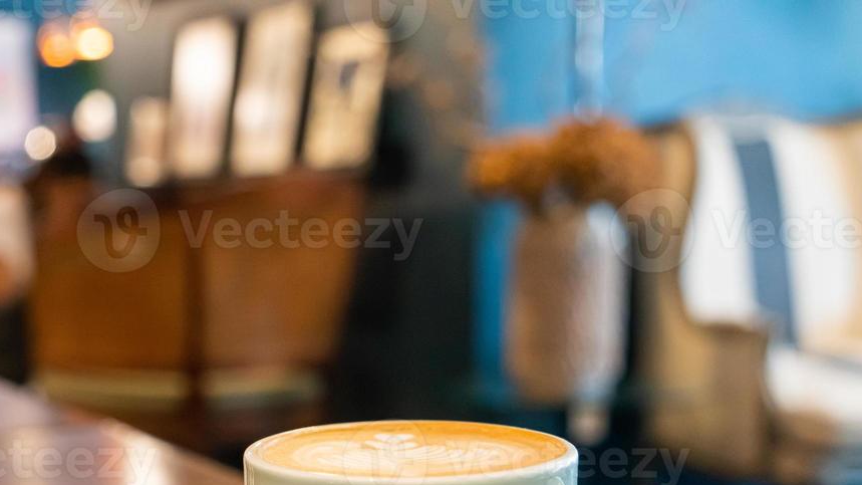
- Would the woven vase go between two walls 14 centimetres apart?
- No.
- What is the longest dimension of the woven vase (cm)? A rough figure will do. Don't use digits.
- Thirty-seven centimetres.
- Please tell me the depth of the woven vase as seen from the camera. Give it in cm. A rough figure will do. Don't use digits.
- Three hundred seventy-two centimetres.
- Looking at this picture, how long is the dried flower arrangement (cm)? A rough figure will do. Don't use digits.
- Thirty-four centimetres.
